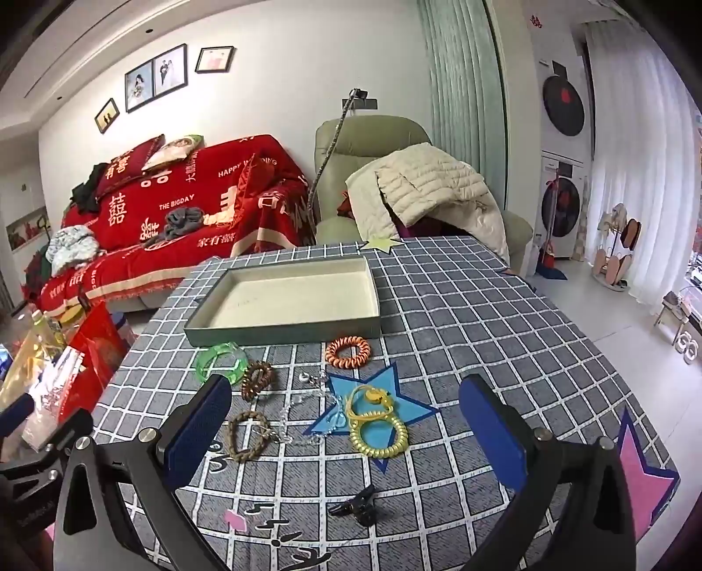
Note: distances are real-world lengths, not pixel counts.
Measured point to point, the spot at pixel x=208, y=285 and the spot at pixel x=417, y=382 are 487 mm apart.
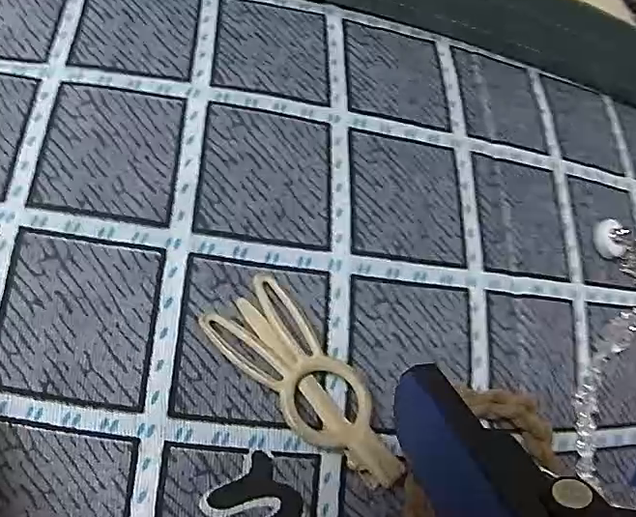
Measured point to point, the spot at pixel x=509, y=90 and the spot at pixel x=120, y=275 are 143 mm apart.
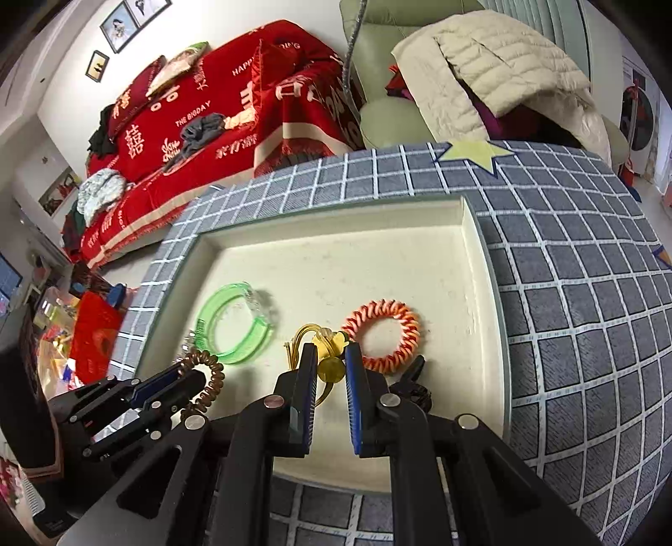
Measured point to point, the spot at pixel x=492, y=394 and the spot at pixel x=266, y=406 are 127 mm apart.
